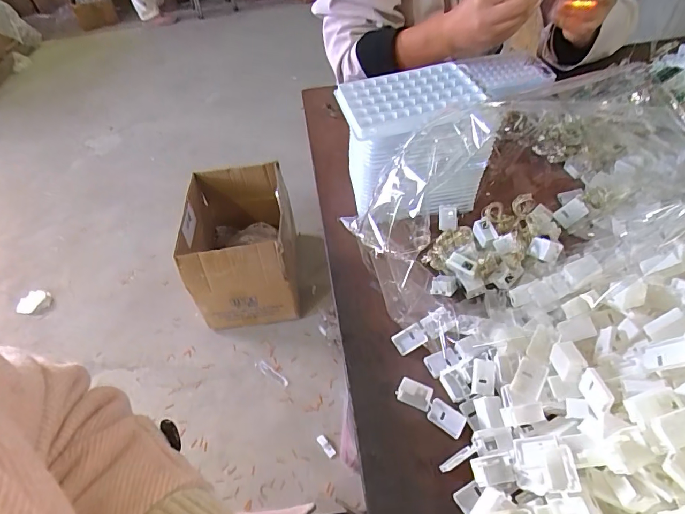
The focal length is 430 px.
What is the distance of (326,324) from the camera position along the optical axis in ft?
3.919

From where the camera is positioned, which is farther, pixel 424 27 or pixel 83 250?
pixel 83 250

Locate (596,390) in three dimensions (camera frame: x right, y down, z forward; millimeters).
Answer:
(165, 86, 276)

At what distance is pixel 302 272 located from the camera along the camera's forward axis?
4.409ft

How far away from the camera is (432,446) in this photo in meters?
0.318

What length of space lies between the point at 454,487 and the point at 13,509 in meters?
0.249

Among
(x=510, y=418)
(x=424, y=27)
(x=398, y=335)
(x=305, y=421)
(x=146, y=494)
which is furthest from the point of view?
(x=305, y=421)

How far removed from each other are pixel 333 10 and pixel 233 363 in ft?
2.915

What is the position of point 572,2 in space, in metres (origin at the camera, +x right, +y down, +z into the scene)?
(0.277, -0.306, 0.512)

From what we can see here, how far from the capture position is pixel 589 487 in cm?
26.1

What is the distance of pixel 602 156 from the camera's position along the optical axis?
49.3 centimetres

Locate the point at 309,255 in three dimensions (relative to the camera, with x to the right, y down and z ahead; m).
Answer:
(-0.110, -0.006, 1.406)

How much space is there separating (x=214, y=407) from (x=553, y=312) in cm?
95.5

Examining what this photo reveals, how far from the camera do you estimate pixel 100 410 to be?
310 millimetres

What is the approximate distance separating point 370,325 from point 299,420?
76.0 centimetres

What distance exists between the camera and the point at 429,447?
0.317 m

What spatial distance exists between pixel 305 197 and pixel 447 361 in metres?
1.330

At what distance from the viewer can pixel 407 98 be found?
1.299ft

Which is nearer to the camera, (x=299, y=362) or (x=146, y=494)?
(x=146, y=494)

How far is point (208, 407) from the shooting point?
108.5 centimetres

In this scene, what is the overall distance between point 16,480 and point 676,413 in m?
0.333

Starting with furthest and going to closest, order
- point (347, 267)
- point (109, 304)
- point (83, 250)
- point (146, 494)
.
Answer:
1. point (83, 250)
2. point (109, 304)
3. point (347, 267)
4. point (146, 494)

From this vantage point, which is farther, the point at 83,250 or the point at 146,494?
the point at 83,250
